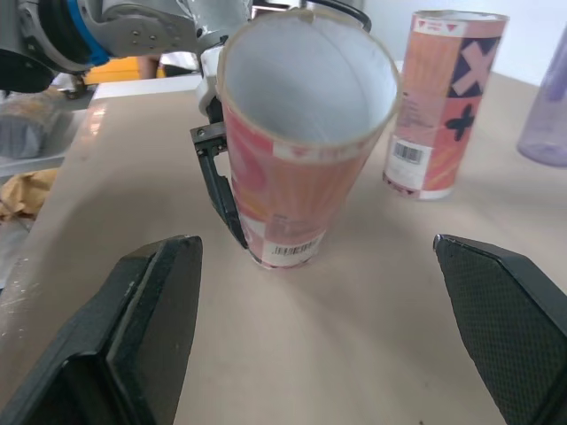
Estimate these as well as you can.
Tell me which of the surface at column 33, row 278 and the surface at column 337, row 320 is more distant from the lens.
the surface at column 33, row 278
Which would the camera see as farther away: the surface at column 327, row 282 or the surface at column 454, row 174?
the surface at column 454, row 174
farther from camera: the surface at column 453, row 31 or the surface at column 524, row 155?
the surface at column 524, row 155
Need depth of the surface at column 47, row 284 from the camera. No need to be exact. Say it as you would aloud.
twenty-two centimetres
What is the direct line distance between the surface at column 33, row 278 and the surface at column 327, row 282? No need to be exact. Say it as you would aloud.
nineteen centimetres
How much distance lies between the surface at column 337, row 320 and the surface at column 524, row 155, point to point? No need to be exact. Say it as you would aloud.
thirty-one centimetres
